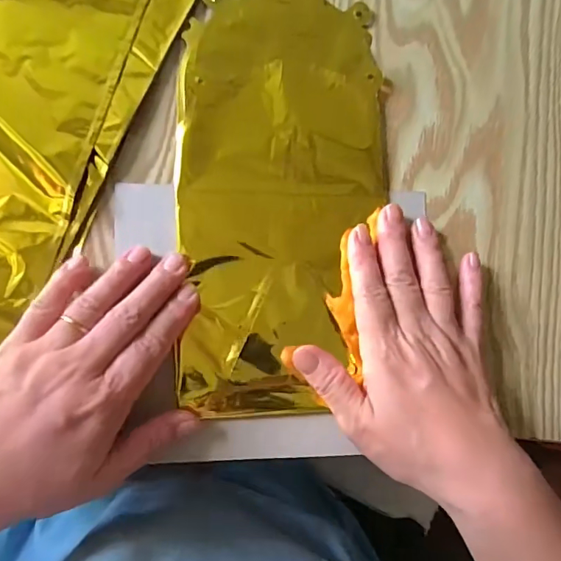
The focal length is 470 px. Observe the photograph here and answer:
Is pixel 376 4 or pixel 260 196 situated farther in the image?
pixel 376 4

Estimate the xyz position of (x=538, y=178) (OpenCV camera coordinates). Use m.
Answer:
(0.174, -0.067, 0.327)

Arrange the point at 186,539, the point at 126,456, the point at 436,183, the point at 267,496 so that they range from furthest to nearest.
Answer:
the point at 267,496, the point at 436,183, the point at 186,539, the point at 126,456

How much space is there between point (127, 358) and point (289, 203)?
13.3cm

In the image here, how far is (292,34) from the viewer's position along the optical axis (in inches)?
12.58

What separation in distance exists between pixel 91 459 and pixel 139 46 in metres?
0.24

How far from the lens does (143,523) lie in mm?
270

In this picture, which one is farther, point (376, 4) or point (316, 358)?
point (376, 4)

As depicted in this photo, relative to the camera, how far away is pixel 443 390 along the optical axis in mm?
246

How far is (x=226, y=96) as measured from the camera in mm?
305

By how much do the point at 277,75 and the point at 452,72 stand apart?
0.12 metres

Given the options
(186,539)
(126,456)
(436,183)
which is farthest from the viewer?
(436,183)

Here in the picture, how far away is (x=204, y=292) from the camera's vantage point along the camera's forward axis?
27.9cm

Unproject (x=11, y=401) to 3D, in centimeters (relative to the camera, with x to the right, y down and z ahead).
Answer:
(-12.8, 5.9, 22.1)

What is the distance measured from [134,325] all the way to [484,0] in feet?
1.05

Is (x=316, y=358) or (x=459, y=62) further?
(x=459, y=62)

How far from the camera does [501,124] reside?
33.0 cm

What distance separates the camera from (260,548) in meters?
0.30

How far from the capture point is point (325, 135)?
306mm

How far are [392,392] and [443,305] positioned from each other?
6.4 cm

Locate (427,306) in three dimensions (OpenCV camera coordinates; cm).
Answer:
(8.7, 1.7, 27.9)

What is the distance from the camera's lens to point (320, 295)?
29.1 cm

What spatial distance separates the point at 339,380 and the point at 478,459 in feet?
0.26
